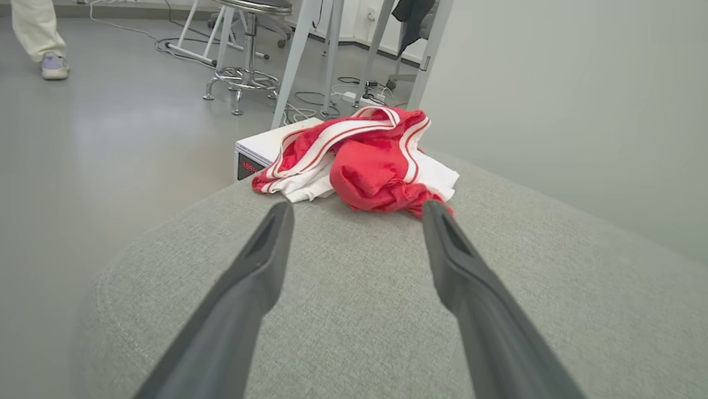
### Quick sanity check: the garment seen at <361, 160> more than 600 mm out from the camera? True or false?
false

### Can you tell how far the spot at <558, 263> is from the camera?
The spot at <558, 263> sits about 346 mm away.

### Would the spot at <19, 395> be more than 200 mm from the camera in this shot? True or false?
true

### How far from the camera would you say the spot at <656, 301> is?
It's 326 mm away.

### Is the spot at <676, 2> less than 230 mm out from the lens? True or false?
false

